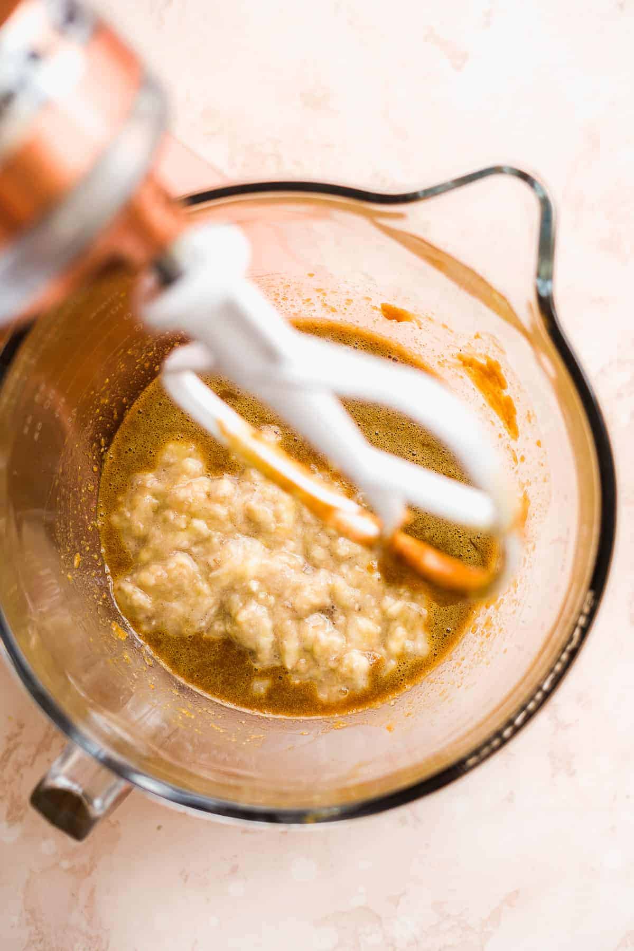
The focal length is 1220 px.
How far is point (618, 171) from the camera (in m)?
0.519
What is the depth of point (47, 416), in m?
0.473
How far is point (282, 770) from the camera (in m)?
0.478
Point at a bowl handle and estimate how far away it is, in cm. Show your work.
Position in the image: (77, 792)
Edge pixels: (35, 808), (118, 777)
Span in pixels = √((118 - 35)² + (808 - 777)²) = 89 px
Real span ≈ 3.2 cm
Depth = focal length · real span / span in pixels = 1220 · 3.2 / 89 = 43.9 cm
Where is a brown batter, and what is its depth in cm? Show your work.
Position in the image: (228, 656)
Edge pixels: (131, 408), (430, 665)
Span in pixels = √((430 - 131)² + (665 - 408)²) = 394 px
Real span ≈ 16.4 cm
Depth = focal length · real span / span in pixels = 1220 · 16.4 / 394 = 50.8 cm
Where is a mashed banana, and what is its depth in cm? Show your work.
Position in the image: (259, 576)
Edge pixels: (119, 502), (424, 656)
Span in pixels = √((424 - 119)² + (656 - 502)²) = 342 px
Real span ≈ 13.7 cm
Depth = focal length · real span / span in pixels = 1220 · 13.7 / 342 = 48.9 cm
